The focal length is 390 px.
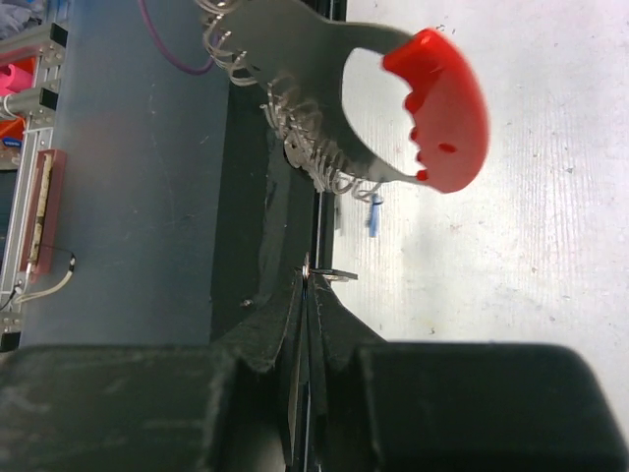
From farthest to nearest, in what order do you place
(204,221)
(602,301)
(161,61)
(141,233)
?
1. (161,61)
2. (141,233)
3. (204,221)
4. (602,301)

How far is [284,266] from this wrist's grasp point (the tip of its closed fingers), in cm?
29.5

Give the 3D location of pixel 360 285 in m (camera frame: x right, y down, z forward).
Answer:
(0.050, 0.053, 0.404)

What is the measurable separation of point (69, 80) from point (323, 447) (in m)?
0.799

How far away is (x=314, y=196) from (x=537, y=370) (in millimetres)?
413

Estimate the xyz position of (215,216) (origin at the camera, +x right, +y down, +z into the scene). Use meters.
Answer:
(-0.123, -0.023, 0.492)

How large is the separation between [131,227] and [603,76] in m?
0.575

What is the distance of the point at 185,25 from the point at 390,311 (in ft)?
1.658

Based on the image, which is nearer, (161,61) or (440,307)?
(440,307)

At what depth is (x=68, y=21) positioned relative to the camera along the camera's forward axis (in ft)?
2.301

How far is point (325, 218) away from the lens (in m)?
0.433

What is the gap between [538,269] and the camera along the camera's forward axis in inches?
13.38

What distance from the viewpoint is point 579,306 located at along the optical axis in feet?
1.062

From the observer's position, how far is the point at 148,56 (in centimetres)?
59.2

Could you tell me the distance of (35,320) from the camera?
61.0 centimetres

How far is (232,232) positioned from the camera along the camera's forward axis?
47.8cm

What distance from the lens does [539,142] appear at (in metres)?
0.355

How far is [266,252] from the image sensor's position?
1.491 feet

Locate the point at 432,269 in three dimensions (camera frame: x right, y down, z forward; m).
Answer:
(0.117, 0.034, 0.377)

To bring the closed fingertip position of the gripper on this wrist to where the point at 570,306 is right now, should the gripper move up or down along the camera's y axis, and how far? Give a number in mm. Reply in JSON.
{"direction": "down", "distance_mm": 42}

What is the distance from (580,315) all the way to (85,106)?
73.7cm

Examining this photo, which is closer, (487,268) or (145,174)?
(487,268)

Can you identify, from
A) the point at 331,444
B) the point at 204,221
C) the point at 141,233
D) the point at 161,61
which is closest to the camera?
the point at 331,444

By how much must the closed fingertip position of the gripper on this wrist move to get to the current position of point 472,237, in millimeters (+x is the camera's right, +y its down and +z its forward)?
(155, -16, 217)

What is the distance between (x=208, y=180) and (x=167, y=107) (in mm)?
145

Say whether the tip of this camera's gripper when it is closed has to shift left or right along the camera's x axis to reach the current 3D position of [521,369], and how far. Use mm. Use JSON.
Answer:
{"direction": "right", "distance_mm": 21}
